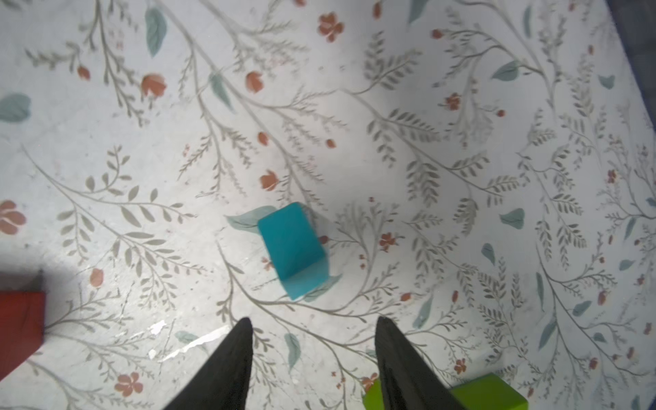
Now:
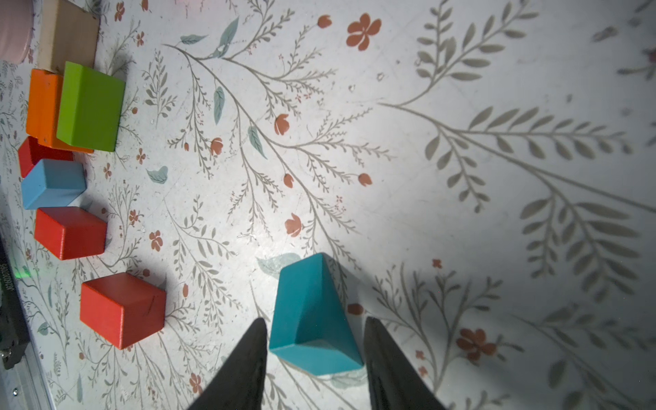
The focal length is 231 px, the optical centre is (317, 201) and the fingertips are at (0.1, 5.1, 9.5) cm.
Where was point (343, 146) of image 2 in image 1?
[315, 115]
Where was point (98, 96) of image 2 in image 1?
out of view
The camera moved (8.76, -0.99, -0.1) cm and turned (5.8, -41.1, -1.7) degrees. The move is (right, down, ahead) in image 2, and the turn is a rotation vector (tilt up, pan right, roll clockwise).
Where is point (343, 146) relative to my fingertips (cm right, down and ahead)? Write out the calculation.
In image 1: (315, 115)
Lens distortion: small
Without the rotation = (315, 115) rotated by (-5.8, 41.1, 1.7) degrees = (514, 122)
Parallax in x = 514 − 343 = 171 px
Pixels from centre = 514 − 317 = 197 px
Depth = (focal length × move right − pixels from centre × move ahead) / parallax = (231 × 8.76 − 197 × (-0.1)) / 171 = (2023.56 − (-19.7)) / 171 = 2043.26 / 171 = 11.9 cm
Right of the camera ≈ 1.3 cm
Down from the camera ≈ -2.6 cm
Offset = (right, down, depth) − fingertips = (1.3, -2.6, 11.9) − (0.1, 5.1, 9.5) = (1.2, -7.7, 2.4) cm
Between the fingers? no
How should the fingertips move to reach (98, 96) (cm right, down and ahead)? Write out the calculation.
In image 1: out of view, so can't triangulate
Depth by eye ≈ 19.1 cm
Right of the camera ≈ -18.2 cm
Down from the camera ≈ -8.1 cm
Offset = (right, down, depth) − fingertips = (-18.2, -8.1, 19.1) − (0.1, 5.1, 9.5) = (-18.3, -13.2, 9.6) cm
Between the fingers? no
